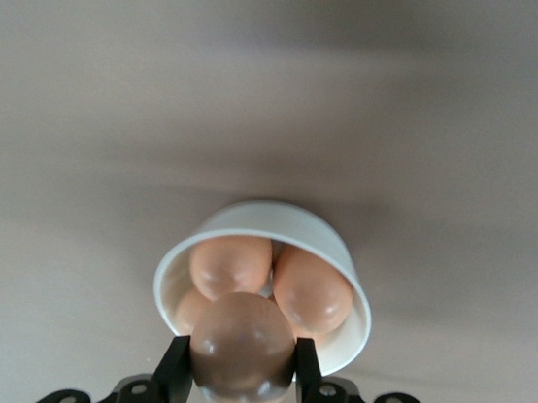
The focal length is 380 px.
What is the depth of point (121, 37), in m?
0.176
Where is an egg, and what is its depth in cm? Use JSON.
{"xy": [232, 263], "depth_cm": 18.0}
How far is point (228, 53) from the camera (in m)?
0.172
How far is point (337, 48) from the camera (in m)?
0.163
